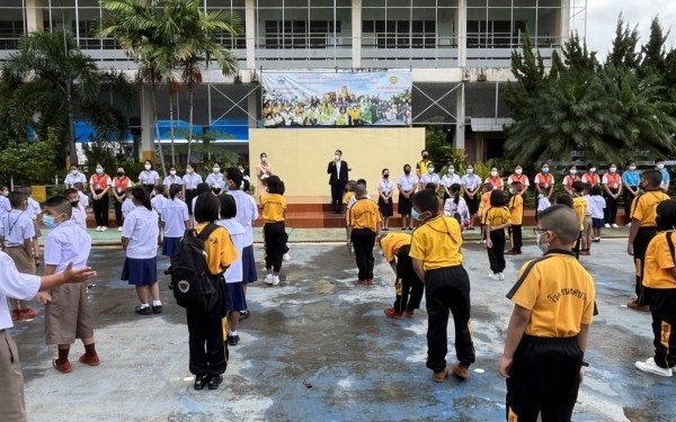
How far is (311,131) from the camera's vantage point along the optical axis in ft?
60.1

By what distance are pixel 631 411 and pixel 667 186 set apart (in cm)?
1329

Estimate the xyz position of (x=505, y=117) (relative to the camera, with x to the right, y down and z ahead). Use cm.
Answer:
(682, -381, 2375)

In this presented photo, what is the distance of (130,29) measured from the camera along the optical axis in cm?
1661

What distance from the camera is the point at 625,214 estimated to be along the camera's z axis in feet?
49.9

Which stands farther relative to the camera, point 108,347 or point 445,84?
point 445,84

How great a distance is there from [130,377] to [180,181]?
34.5ft

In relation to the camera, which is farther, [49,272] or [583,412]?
[49,272]

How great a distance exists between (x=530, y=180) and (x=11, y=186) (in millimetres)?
16207

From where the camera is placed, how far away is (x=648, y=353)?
5.66 meters

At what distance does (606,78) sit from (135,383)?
57.0 feet

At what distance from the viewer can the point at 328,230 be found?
47.1 ft

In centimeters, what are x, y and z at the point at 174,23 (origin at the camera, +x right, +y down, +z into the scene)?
(-468, -537, 1662)

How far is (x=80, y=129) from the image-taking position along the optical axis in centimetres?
2381

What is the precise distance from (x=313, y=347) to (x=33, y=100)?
16.2 meters

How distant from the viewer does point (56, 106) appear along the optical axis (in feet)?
61.9

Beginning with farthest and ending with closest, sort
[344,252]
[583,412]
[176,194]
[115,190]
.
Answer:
[115,190] → [344,252] → [176,194] → [583,412]

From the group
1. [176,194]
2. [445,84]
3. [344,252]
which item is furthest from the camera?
[445,84]

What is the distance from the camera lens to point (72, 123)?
18969 millimetres

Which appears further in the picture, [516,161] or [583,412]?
[516,161]

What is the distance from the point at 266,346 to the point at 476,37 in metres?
22.5

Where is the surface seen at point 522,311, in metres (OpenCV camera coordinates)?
(1.02, 0.55, 3.22)

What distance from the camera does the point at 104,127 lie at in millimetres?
19188
